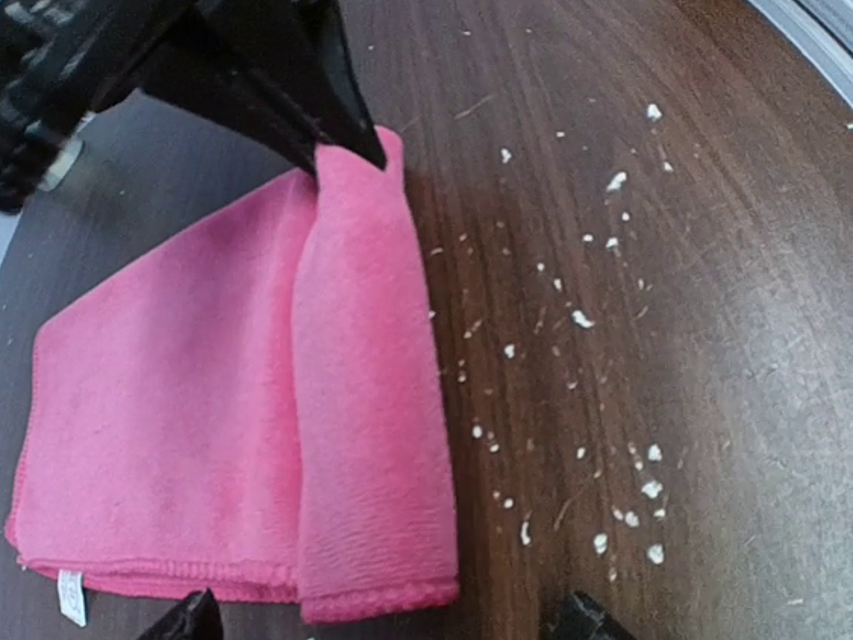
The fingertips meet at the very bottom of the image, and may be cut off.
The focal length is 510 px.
How far ahead of your fingertips is the white label, counting only the way the gripper faces, in centimetres? Roughly is fine.
Answer:
about 7 centimeters
How far ahead of your fingertips is the pink towel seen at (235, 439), counting only the way the gripper faces, in centimetres? Roughly is fine.
Answer:
about 7 centimeters
How far do the fingertips need to slide left or right to match up with the white label, in centimetres? Roughly is fine.
Answer:
left 15 centimeters
